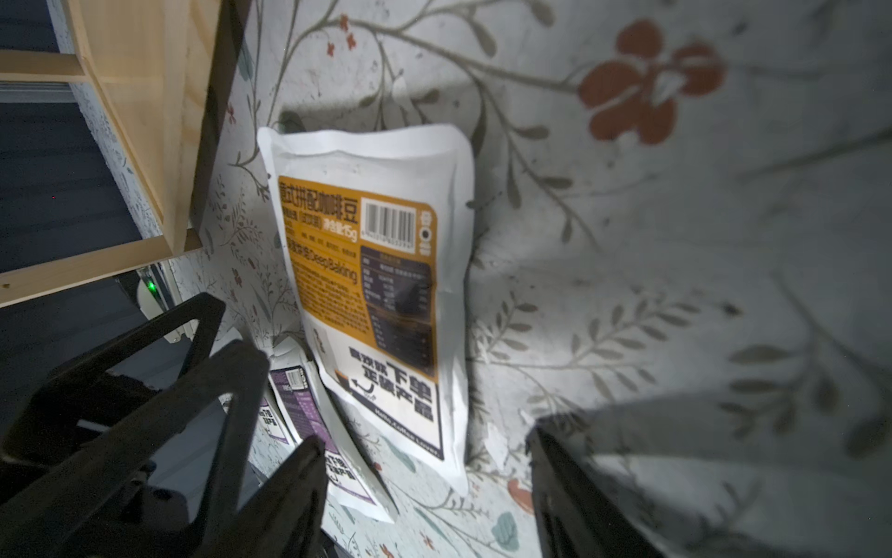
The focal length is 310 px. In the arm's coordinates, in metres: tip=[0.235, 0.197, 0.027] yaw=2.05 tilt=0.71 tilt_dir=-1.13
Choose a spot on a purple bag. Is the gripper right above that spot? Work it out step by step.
Purple bag: pixel (309, 421)
Going straight down, the gripper lands at: (470, 412)
Error right in the image ≈ -0.114 m
Error up in the image ≈ -0.081 m
Image right, in the arm's axes = (cos(yaw), sin(yaw)) = (cos(2.05), sin(2.05)) = (-0.461, 0.887)
Image up, in the arm's axes = (-sin(yaw), cos(yaw)) = (-0.887, -0.461)
Move = error right · image right + error up · image up = -0.114 · (-0.461, 0.887) + (-0.081) · (-0.887, -0.461) = (0.124, -0.064) m
Target = tip + move = (0.235, 0.197) + (0.124, -0.064) = (0.359, 0.133) m
Distance to move = √(0.124² + (-0.064)²) = 0.140 m
Lined up (within 0.02 m)? 0.140 ≥ 0.02, so no
